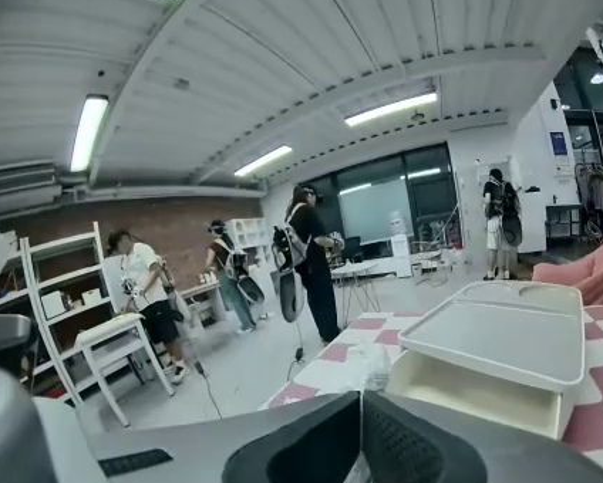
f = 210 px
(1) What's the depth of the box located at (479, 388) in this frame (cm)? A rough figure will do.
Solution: Roughly 14 cm from the viewpoint.
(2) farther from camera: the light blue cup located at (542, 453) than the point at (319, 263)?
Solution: No light blue cup in view, so I can't say.
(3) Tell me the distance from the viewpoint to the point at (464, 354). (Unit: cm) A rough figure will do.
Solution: I'd estimate 14 cm.
